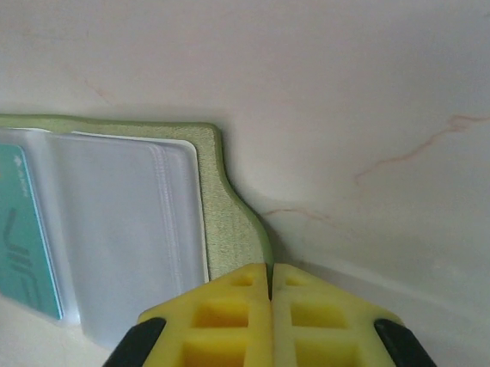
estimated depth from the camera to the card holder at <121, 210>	0.13 meters
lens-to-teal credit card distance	0.18 meters
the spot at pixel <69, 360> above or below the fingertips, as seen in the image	below
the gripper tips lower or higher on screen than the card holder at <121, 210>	lower
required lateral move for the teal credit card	left
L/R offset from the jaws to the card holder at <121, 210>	0.06 meters left
